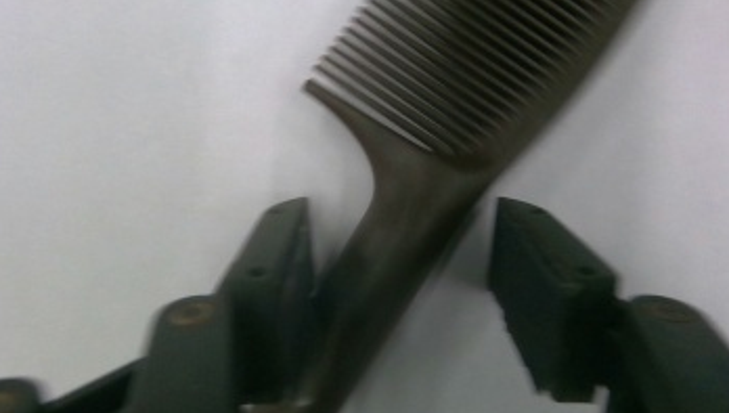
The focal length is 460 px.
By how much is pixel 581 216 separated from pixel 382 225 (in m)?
0.056

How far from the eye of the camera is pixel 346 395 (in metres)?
0.102

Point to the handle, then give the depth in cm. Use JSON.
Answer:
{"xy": [407, 237], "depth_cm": 8.8}

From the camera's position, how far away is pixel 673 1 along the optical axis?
0.361ft

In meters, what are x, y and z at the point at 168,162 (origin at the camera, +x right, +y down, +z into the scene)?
(-0.049, -0.011, 0.113)

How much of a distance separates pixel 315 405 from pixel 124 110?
85 mm

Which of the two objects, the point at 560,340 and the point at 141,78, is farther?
the point at 141,78

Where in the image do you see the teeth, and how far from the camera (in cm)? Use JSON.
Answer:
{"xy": [480, 49], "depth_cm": 8.7}

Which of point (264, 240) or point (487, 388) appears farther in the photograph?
point (487, 388)

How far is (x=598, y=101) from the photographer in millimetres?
111

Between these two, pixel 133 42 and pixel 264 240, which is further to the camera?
pixel 133 42

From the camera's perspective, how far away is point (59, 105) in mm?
113

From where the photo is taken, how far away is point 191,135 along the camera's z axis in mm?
113

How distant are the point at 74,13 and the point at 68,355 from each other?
87mm

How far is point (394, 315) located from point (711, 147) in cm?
8.8

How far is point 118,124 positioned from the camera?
113 millimetres

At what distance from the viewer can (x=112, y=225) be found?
0.114 metres

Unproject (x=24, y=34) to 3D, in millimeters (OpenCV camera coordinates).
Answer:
(-86, -44, 113)

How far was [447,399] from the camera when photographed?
4.47 inches
